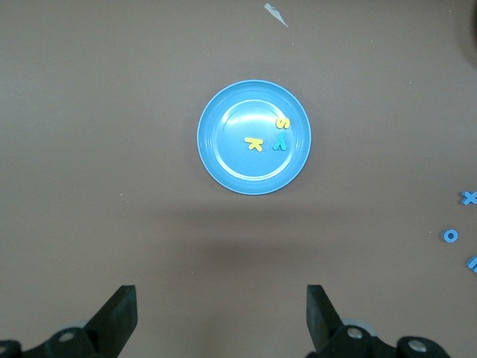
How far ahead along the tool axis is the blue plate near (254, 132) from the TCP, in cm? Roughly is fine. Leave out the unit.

36

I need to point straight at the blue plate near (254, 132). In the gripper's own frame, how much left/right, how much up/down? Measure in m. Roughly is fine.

right by 0.03 and up by 0.12

